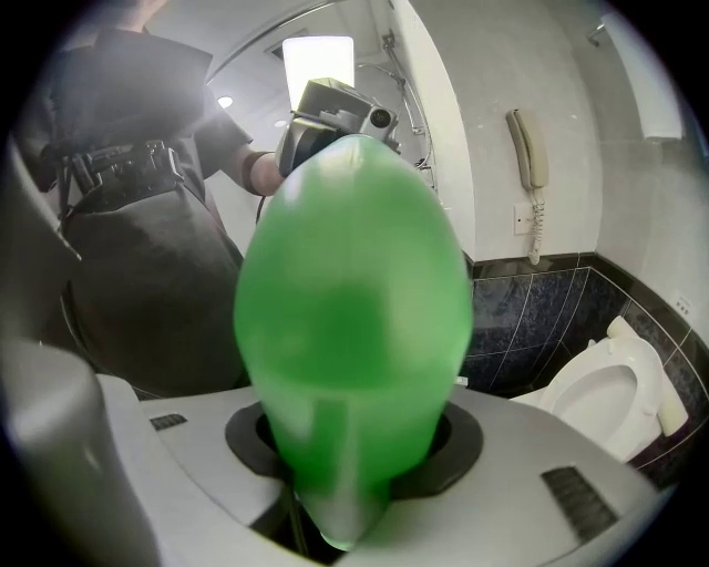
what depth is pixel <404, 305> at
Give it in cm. 4.5 centimetres.
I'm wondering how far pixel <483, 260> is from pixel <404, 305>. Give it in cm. 57.1 centimetres.
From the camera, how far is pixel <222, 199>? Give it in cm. 111.9 centimetres.
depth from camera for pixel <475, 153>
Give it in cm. 31.4 centimetres.
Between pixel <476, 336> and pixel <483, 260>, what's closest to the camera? Pixel <483, 260>.
